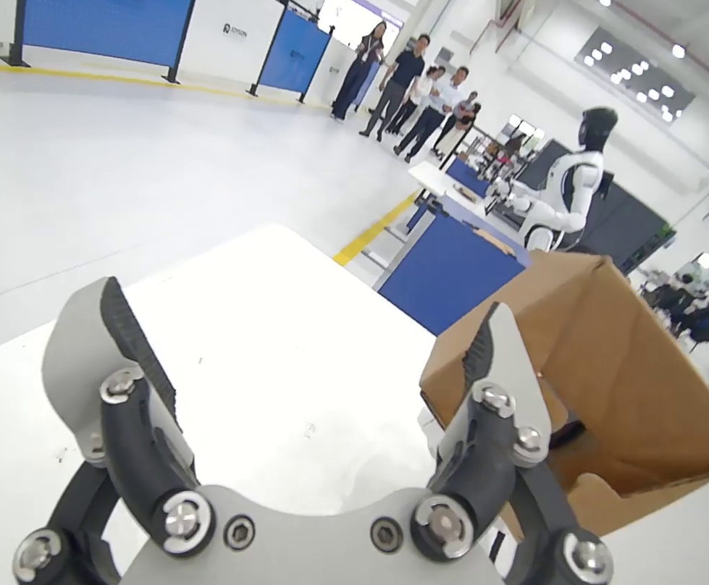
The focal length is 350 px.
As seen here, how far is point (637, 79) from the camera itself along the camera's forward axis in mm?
6001

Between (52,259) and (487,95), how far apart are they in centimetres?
759.2

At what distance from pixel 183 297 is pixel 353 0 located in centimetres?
782.3

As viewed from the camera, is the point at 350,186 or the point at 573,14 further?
the point at 573,14

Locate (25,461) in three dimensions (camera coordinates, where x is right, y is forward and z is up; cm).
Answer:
(-28.0, 25.0, -14.6)

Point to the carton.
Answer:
(613,394)

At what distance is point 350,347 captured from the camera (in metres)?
0.605

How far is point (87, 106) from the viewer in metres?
1.988

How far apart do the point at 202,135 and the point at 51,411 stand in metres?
2.828

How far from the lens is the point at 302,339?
55.3 centimetres

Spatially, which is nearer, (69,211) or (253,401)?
(253,401)

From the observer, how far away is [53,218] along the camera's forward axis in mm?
1263

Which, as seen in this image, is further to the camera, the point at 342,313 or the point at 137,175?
the point at 137,175

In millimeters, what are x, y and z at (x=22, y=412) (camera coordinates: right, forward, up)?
(-305, 272, -111)

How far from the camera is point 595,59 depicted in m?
6.055

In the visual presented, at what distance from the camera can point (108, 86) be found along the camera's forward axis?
2344 millimetres

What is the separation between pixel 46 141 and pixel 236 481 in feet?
7.012

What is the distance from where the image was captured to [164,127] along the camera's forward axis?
2328mm
